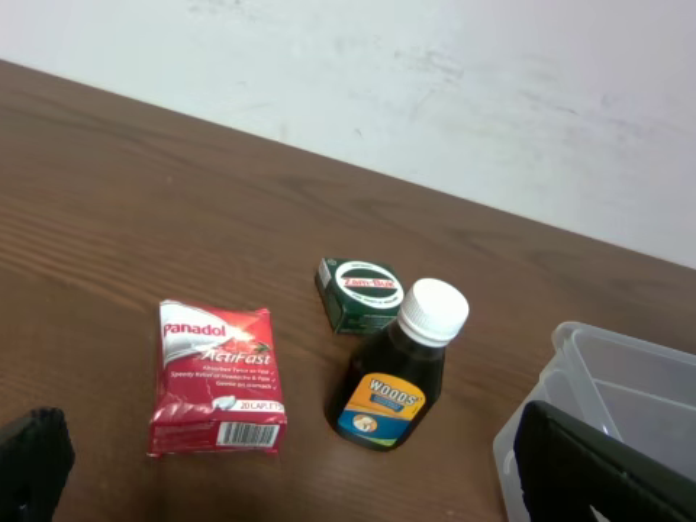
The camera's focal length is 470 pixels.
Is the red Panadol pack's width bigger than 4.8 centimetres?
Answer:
yes
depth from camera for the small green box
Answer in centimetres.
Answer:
Around 35.9 centimetres.
